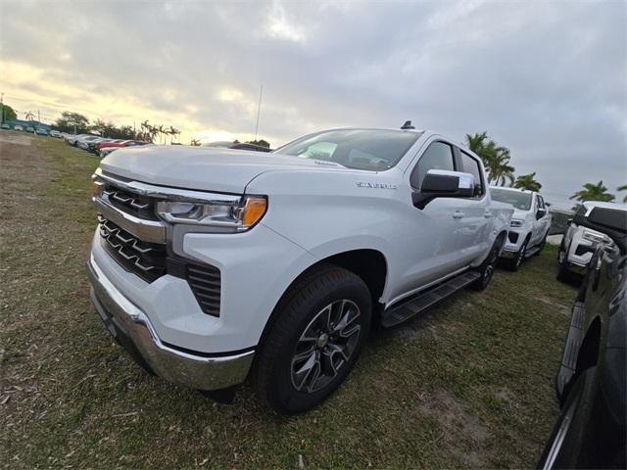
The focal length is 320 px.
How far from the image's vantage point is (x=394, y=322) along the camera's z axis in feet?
8.04

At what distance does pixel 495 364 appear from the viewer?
2.88 meters

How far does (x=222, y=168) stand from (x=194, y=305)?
622 millimetres

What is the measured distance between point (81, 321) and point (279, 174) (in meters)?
2.25

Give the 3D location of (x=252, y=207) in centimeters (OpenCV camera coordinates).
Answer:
(-27, -12, 144)

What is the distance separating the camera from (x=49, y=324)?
99.7 inches

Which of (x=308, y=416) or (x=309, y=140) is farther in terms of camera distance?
(x=309, y=140)

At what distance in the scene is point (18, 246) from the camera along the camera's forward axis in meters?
3.89

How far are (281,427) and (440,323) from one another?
220cm

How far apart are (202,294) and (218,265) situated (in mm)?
164

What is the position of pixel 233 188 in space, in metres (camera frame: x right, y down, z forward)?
(-0.35, -0.20, 1.42)

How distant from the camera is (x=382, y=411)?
2109 mm

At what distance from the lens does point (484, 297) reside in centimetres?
457

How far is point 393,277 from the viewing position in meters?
2.31

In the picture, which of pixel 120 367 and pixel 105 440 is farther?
pixel 120 367

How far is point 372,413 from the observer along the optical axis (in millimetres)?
2082

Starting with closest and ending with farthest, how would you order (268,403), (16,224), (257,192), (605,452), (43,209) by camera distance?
(605,452) < (257,192) < (268,403) < (16,224) < (43,209)

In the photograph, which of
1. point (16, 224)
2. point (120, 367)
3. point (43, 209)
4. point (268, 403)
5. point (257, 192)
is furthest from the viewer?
point (43, 209)

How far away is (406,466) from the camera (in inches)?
69.7

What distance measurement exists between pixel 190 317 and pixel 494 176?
34179 millimetres

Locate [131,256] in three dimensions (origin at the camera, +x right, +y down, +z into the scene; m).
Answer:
(-0.95, 0.11, 1.69)

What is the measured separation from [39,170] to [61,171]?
66cm

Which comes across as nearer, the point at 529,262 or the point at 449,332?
the point at 449,332
